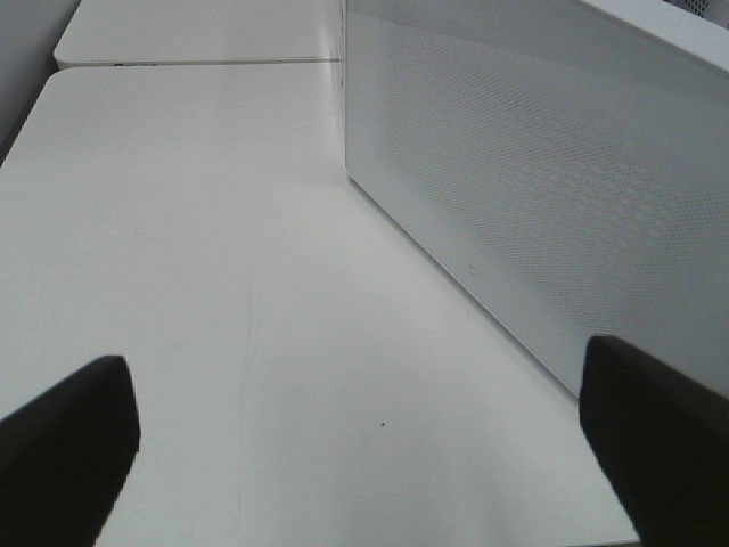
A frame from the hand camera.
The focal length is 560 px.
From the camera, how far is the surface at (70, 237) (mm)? 466 millimetres.
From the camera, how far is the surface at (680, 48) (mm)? 226 millimetres.
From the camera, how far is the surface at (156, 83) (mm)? 630 millimetres.
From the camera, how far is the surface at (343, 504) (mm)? 320 millimetres.
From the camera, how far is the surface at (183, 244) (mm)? 461 millimetres.
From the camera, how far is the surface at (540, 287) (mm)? 353 millimetres.
